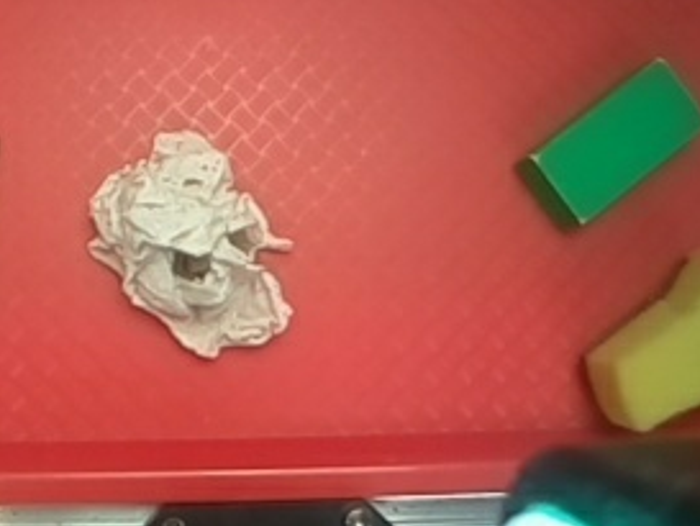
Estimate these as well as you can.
how far pixel column 403, row 101 from the yellow sponge at column 680, row 339
Tell me briefly. 12.1 centimeters
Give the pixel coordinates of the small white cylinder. I can't find the small white cylinder in this picture.
Estimate the camera's range to the green block. Tell me briefly. Maybe 30.3 centimeters.
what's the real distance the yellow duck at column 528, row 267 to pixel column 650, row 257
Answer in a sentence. I don't see the yellow duck anywhere in the frame.
Point to the crumpled white paper ball, then give the depth in centimetres. column 185, row 245, 27.3 centimeters
